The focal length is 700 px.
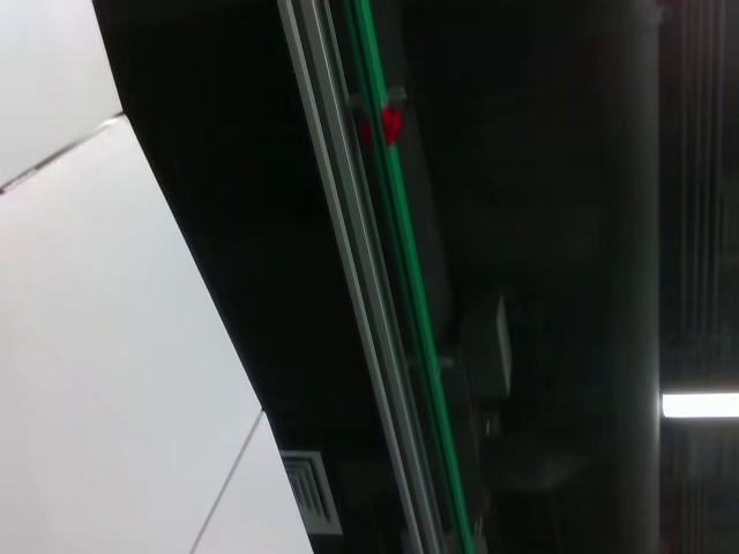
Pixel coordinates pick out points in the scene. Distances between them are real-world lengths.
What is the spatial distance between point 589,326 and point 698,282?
1.249 ft

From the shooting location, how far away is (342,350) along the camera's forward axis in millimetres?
2497

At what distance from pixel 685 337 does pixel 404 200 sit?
1.164 m

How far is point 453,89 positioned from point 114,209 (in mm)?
1728

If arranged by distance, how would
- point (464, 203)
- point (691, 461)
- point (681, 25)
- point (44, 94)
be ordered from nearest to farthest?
point (44, 94) < point (681, 25) < point (464, 203) < point (691, 461)

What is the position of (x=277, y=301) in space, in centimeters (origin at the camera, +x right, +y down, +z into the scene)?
(-29.9, 7.3, 247.8)

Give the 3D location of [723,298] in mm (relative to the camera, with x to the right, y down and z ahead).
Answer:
(1227, 58, 2415)

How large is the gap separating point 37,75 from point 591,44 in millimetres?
1833

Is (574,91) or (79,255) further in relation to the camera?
(574,91)

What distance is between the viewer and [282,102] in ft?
6.983

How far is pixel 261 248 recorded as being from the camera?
239.4 cm

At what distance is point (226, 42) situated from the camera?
2091mm

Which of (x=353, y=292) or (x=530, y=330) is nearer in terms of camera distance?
(x=353, y=292)

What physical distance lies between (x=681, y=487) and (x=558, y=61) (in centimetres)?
193.4

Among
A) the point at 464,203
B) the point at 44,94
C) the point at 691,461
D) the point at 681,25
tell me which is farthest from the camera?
the point at 691,461

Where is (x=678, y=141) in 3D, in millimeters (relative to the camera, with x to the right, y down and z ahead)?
(971, -431, 2185)

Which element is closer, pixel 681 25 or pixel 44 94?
pixel 44 94

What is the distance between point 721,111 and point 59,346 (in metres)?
2.108

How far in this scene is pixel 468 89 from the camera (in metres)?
2.218

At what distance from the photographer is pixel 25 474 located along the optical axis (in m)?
0.527

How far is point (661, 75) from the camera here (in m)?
2.102

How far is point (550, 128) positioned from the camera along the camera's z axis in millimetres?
2222

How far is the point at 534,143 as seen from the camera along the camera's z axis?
7.400 ft
